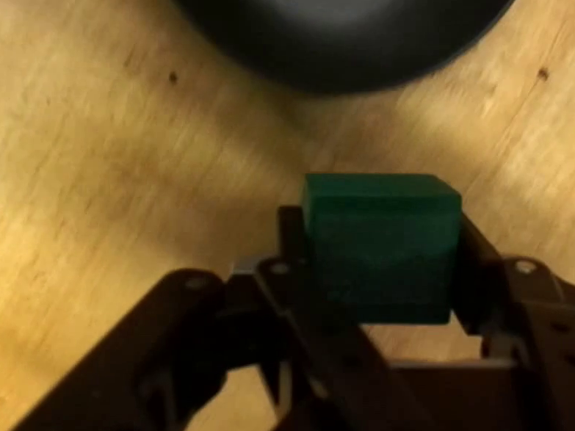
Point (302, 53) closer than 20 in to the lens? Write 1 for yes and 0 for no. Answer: 1
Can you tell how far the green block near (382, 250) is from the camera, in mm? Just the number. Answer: 149
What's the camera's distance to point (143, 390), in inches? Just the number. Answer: 3.4
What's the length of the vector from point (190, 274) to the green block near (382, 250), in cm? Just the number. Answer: 5.6
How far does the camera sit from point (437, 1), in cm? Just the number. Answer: 27.0
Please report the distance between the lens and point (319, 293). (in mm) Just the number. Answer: 109
